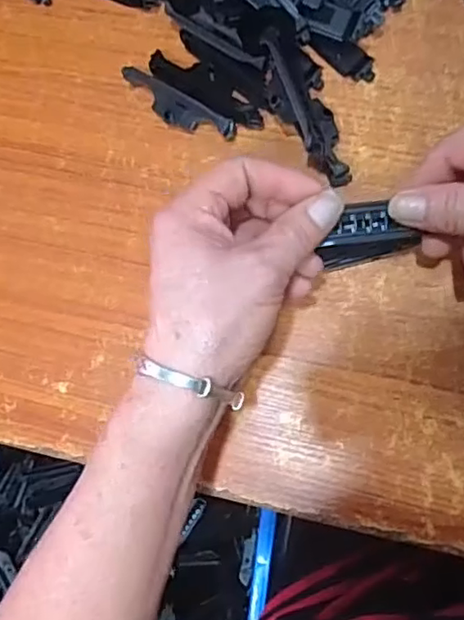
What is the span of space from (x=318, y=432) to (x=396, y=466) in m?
0.048

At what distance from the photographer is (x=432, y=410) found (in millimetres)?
345

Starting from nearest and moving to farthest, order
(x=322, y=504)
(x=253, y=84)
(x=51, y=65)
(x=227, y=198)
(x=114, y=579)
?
(x=114, y=579)
(x=227, y=198)
(x=322, y=504)
(x=253, y=84)
(x=51, y=65)

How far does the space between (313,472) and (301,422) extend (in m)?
0.030

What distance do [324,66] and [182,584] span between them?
0.593 m

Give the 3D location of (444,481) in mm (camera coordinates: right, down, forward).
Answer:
(122, 98, 336)

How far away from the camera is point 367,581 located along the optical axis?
0.397 m

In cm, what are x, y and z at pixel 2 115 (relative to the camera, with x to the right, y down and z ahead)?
(-15.3, -13.0, 41.9)

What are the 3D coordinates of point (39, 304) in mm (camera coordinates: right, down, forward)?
(-123, -3, 391)

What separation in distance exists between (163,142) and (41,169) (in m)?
0.084

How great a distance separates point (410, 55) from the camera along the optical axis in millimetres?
380

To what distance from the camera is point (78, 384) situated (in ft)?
1.247

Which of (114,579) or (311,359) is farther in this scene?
(311,359)

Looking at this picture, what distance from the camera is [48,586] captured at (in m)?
0.257

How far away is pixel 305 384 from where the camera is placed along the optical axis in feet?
1.170

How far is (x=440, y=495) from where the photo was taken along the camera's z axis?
33.5 cm

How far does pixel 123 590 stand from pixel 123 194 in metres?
0.241

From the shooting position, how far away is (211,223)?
0.933ft

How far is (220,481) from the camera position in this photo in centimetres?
35.6

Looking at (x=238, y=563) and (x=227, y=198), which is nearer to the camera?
(x=227, y=198)

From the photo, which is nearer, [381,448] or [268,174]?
[268,174]

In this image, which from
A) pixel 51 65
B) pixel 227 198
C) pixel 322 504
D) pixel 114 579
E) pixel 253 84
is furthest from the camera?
pixel 51 65

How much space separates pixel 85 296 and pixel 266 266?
6.16 inches
